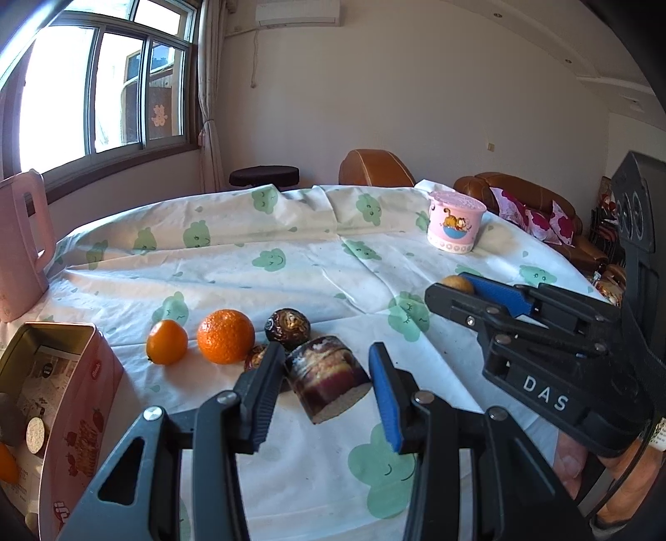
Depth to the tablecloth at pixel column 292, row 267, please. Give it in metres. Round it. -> 0.31 m
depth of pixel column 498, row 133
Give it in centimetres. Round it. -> 193 cm
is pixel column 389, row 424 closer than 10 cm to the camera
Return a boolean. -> true
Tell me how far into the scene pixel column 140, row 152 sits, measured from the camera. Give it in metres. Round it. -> 1.17 m
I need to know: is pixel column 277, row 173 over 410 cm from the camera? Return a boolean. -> false
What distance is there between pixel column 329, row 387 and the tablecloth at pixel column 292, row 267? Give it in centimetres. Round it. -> 23 cm
